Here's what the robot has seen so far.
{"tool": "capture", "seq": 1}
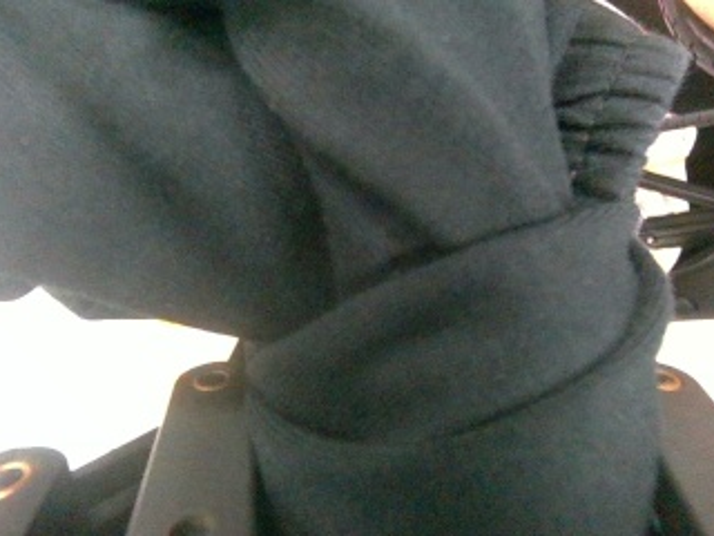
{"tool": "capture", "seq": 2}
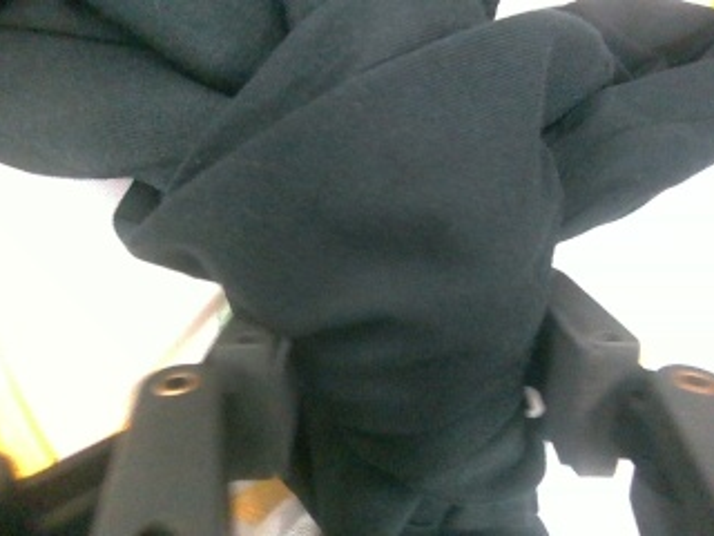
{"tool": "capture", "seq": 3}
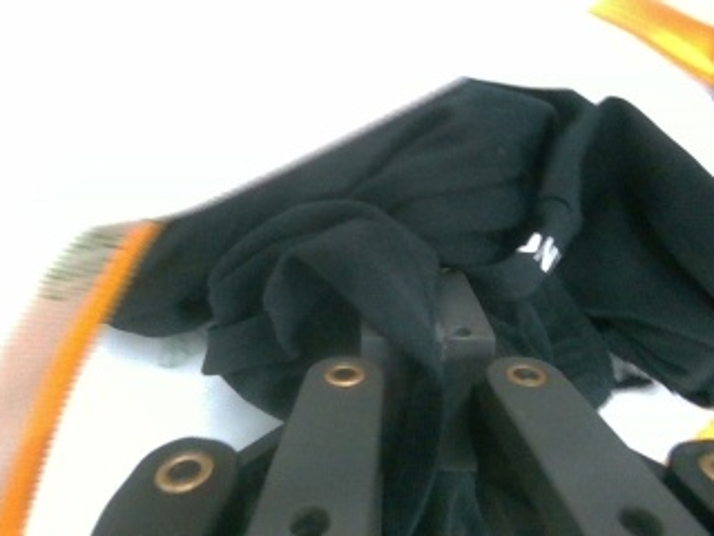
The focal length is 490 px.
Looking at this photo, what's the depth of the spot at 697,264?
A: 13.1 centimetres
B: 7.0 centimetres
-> A
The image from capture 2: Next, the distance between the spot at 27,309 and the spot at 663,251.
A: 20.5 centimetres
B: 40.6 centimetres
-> A
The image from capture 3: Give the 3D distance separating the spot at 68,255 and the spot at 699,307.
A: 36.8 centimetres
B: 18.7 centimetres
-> B
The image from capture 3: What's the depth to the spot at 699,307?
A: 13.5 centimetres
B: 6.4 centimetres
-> A
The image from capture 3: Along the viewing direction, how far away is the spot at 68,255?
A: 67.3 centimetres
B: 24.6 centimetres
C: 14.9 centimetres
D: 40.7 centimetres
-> C
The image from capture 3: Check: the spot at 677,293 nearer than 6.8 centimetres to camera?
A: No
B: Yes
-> A
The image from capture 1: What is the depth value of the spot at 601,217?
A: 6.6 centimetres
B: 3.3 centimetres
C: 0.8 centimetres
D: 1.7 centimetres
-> A
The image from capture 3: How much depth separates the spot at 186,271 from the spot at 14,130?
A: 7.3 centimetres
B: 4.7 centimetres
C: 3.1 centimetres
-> B
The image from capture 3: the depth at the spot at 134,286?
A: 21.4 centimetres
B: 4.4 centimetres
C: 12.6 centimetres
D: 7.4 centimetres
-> C
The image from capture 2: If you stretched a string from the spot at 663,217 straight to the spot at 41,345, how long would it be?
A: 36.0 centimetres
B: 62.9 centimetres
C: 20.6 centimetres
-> C
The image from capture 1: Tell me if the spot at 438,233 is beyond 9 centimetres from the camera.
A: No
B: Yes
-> A
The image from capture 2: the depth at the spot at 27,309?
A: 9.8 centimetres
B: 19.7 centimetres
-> A
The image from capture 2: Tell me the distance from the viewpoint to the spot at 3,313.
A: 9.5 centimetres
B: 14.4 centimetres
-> A
